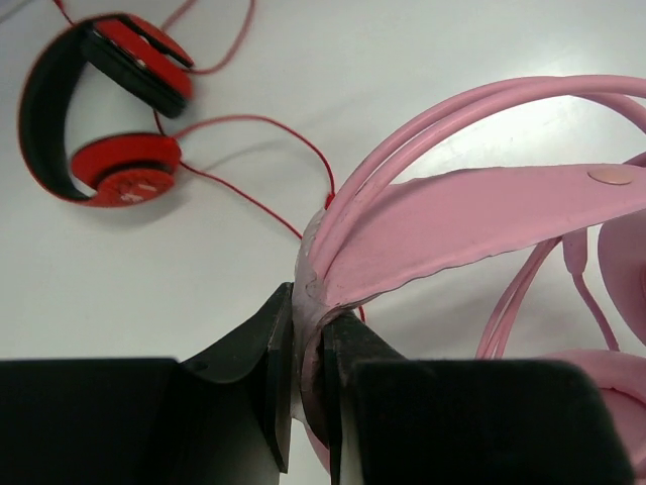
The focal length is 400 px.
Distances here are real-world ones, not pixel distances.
[INFO] the point at (411, 59) → the point at (283, 105) length: 12 cm
[INFO] closer to camera (the point at (271, 41) vs the point at (139, 42)): the point at (139, 42)
[INFO] depth at the point at (307, 166): 34 cm
[INFO] Distance (the point at (271, 41), the point at (139, 42)): 11 cm
[INFO] the point at (411, 59) distance from viewpoint: 32 cm
[INFO] camera depth of the point at (283, 105): 35 cm
[INFO] the point at (117, 20) z-depth: 30 cm
[INFO] camera depth of the point at (459, 135): 31 cm
